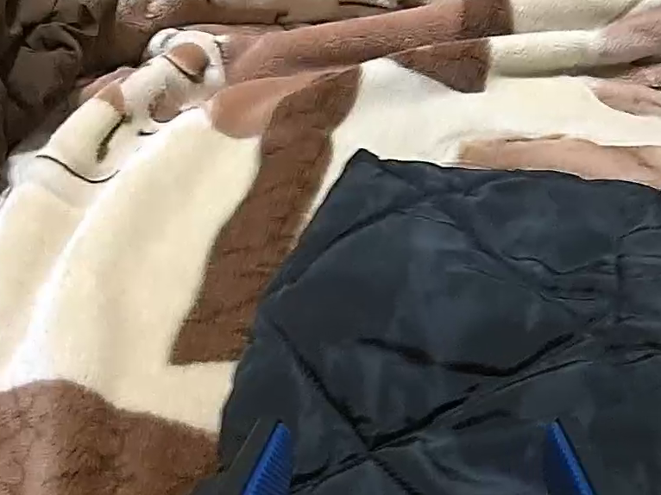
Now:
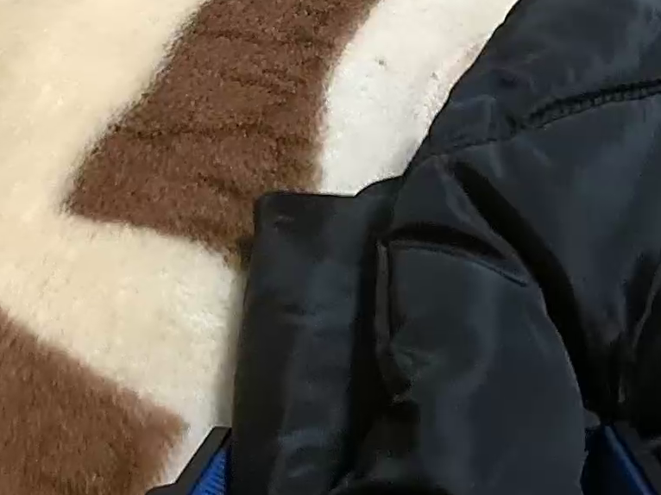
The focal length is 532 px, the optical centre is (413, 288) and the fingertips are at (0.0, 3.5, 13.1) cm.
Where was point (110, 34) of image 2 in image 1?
[170, 272]
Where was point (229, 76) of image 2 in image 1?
[239, 275]
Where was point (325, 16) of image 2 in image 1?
[285, 218]
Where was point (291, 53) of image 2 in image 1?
[270, 249]
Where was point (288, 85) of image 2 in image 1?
[270, 269]
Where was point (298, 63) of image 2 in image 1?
[274, 254]
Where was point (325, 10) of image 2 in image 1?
[285, 214]
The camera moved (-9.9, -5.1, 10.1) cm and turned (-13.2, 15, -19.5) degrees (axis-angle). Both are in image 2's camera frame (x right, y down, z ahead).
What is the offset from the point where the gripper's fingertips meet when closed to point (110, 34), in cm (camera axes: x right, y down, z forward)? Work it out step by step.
In image 1: (170, 272)
Lens distortion: too large to triangulate
Depth ≈ 14.3 cm
Right of the camera ≈ -10.2 cm
Down from the camera ≈ -8.6 cm
Offset = (right, down, depth) - fingertips = (-10.2, -8.6, 14.3) - (0.0, 3.5, 13.1) = (-10.2, -12.1, 1.2) cm
Between the fingers? no
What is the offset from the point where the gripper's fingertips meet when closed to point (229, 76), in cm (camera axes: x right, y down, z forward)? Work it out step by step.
In image 1: (239, 275)
Lens distortion: large, but it mostly cancels out here
Corrected for the turn = (239, 275) rotated by (13.2, -15, 19.5) degrees = (96, 45)
Shift in x = 96 - 229 = -133 px
Pixels from centre = 96 - 413 = -317 px
Depth = (focal length × move right - pixels from centre × move ahead) / shift = (532 × (-9.9) - (-317) × 10.1) / (-133) = (-5266.8 - (-3201.7)) / (-133) = -2065.1 / (-133) = 15.5 cm
Right of the camera ≈ -6.0 cm
Down from the camera ≈ -6.9 cm
Offset = (right, down, depth) - fingertips = (-6.0, -6.9, 15.5) - (0.0, 3.5, 13.1) = (-6.0, -10.4, 2.4) cm
Between the fingers? no
